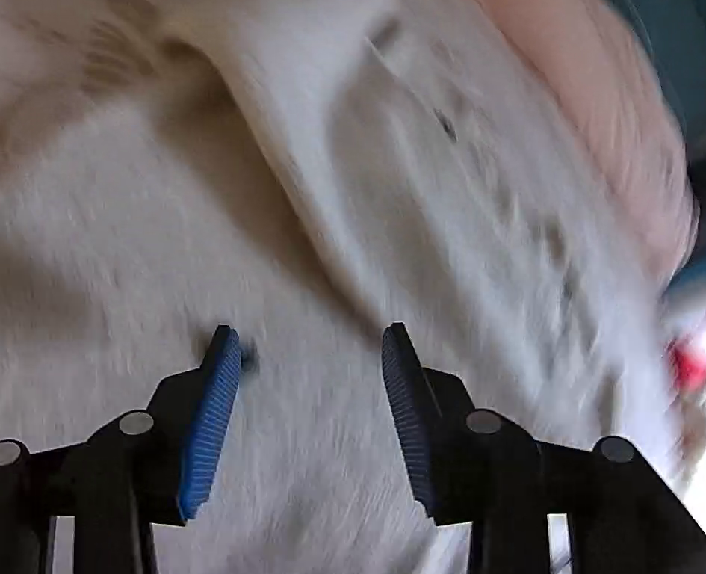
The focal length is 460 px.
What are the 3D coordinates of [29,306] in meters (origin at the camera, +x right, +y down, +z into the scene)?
(-0.084, 0.008, 0.100)

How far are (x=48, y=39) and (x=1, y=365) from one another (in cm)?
11.4

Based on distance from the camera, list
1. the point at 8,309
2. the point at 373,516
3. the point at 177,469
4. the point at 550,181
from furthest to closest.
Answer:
the point at 550,181
the point at 373,516
the point at 8,309
the point at 177,469

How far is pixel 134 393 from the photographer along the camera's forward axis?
118 mm

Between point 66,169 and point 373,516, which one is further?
point 373,516

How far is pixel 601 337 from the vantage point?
580 mm

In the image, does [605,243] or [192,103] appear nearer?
[192,103]

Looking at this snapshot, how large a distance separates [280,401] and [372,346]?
0.188 feet

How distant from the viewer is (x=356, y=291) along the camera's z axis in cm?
19.6

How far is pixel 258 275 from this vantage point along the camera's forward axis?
0.163m

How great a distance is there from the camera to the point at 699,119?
4.791ft

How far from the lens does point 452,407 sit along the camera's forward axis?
0.091 m

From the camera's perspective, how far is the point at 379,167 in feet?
0.765

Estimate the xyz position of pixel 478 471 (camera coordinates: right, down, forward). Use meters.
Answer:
(0.023, 0.034, 0.076)

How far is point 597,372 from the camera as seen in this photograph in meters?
0.477

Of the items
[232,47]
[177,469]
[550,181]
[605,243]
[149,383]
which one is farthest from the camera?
[605,243]

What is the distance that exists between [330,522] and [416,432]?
97 mm

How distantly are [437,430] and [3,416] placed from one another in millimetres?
102

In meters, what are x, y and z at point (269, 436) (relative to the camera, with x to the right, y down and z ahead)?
(-0.027, 0.052, 0.151)

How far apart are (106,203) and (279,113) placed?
0.073 metres

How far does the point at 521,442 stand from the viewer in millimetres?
78

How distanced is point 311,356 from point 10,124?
0.442 ft

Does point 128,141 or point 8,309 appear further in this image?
point 128,141
